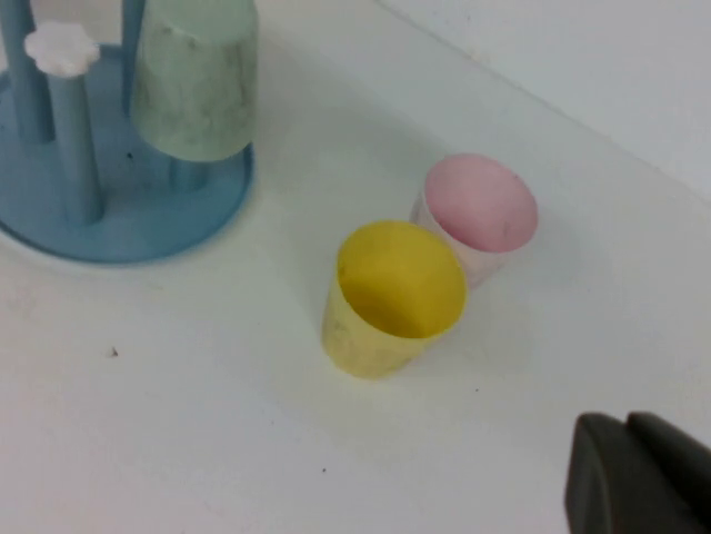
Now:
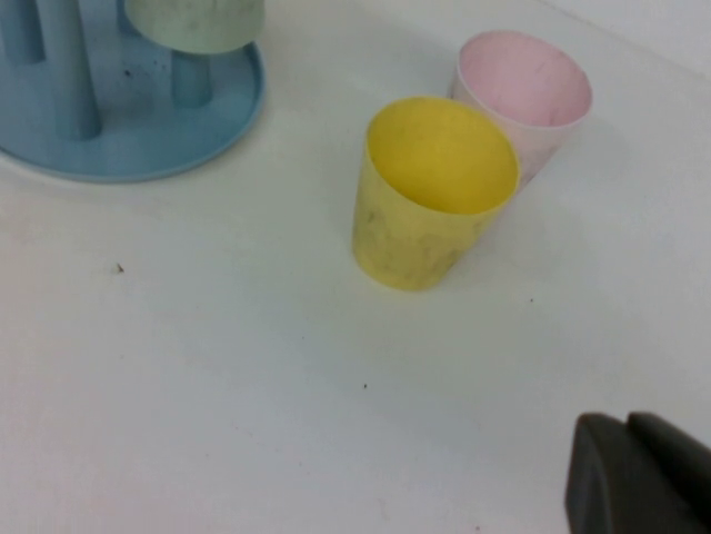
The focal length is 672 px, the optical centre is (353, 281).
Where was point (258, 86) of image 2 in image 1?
[248, 172]
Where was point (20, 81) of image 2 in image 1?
[31, 162]
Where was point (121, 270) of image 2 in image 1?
[115, 354]
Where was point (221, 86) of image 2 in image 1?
[214, 170]
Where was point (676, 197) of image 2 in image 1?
[615, 291]
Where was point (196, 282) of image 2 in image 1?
[180, 364]
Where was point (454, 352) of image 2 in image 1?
[403, 437]
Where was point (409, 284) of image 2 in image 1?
[368, 374]
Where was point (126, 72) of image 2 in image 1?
[128, 155]
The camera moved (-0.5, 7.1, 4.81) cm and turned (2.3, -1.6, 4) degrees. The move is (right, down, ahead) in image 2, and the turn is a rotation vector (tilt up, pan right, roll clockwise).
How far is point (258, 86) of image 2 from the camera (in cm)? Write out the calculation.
In image 1: (248, 172)
Lens distortion: small
Without the rotation = (248, 172) rotated by (-2.3, 1.6, -4) degrees = (261, 207)
Shift in y = 207 − 86 = 121 px
Pixels from centre = 207 − 281 = -74 px
Depth = (focal length × move down − pixels from centre × move ahead) / shift = (672 × 7.1 − (-74) × 4.81) / 121 = (4771.2 − (-355.94)) / 121 = 5127.14 / 121 = 42.4 cm
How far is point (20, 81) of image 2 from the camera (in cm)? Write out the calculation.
In image 1: (31, 162)
Lens distortion: small
Without the rotation = (31, 162) rotated by (-2.3, 1.6, -4) degrees = (49, 213)
Shift in y = 213 − 81 = 132 px
Pixels from centre = 213 − 281 = -68 px
Depth = (focal length × move down − pixels from centre × move ahead) / shift = (672 × 7.1 − (-68) × 4.81) / 132 = (4771.2 − (-327.08)) / 132 = 5098.28 / 132 = 38.6 cm
